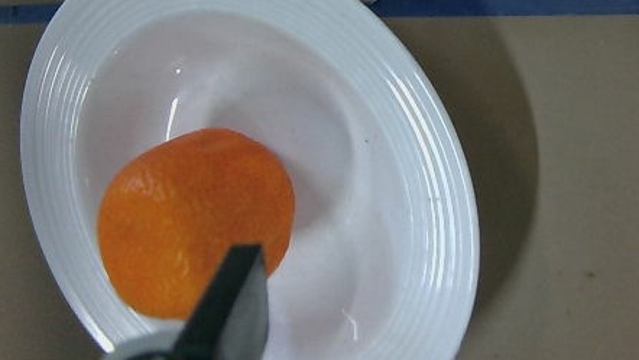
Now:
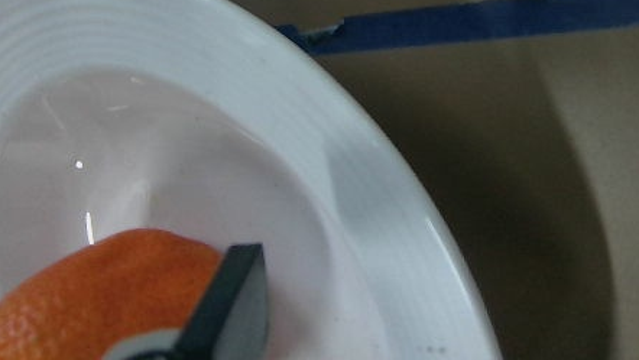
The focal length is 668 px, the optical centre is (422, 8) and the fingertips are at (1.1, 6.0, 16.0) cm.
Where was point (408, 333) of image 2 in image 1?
[417, 192]
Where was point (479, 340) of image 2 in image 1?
[465, 193]
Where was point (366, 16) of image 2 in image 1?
out of view
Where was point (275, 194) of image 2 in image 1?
[318, 109]
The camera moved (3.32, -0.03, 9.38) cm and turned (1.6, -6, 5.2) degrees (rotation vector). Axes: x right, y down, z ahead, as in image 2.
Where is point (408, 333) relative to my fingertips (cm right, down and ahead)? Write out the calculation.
Match in image 1: (417, 192)
Lens distortion: small
With the camera's turn undone = (417, 192) rotated by (-1.6, 6, -5.2) degrees = (505, 210)
Shift in y = 210 - 333 = -123 px
Pixels from centre = 210 - 8 = 202 px
Depth = (focal length * move down - pixels from centre * move ahead) / shift = (668 * (-0.03) - 202 * 9.38) / (-123) = (-20.04 - 1894.76) / (-123) = -1914.8 / (-123) = 15.6 cm
Right of the camera = (x - centre x) * depth / focal length = (408 - 422) * 15.6 / 668 = -0.3 cm
Down from the camera = (y - centre y) * depth / focal length = (333 - 8) * 15.6 / 668 = 7.6 cm
Offset = (right, down, depth) - fingertips = (-0.3, 7.6, 15.6) - (1.1, 6.0, 16.0) = (-1.4, 1.6, -0.4) cm
Between the fingers? maybe
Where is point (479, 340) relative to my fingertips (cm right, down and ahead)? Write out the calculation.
Match in image 1: (465, 193)
Lens distortion: small
With the camera's turn undone = (465, 193) rotated by (-1.6, 6, -5.2) degrees = (554, 208)
Shift in y = 208 - 340 = -132 px
Pixels from centre = 208 - 8 = 200 px
Depth = (focal length * move down - pixels from centre * move ahead) / shift = (668 * (-0.03) - 200 * 9.38) / (-132) = (-20.04 - 1876) / (-132) = -1896.04 / (-132) = 14.4 cm
Right of the camera = (x - centre x) * depth / focal length = (479 - 422) * 14.4 / 668 = 1.2 cm
Down from the camera = (y - centre y) * depth / focal length = (340 - 8) * 14.4 / 668 = 7.2 cm
Offset = (right, down, depth) - fingertips = (1.2, 7.2, 14.4) - (1.1, 6.0, 16.0) = (0.1, 1.2, -1.6) cm
Between the fingers? maybe
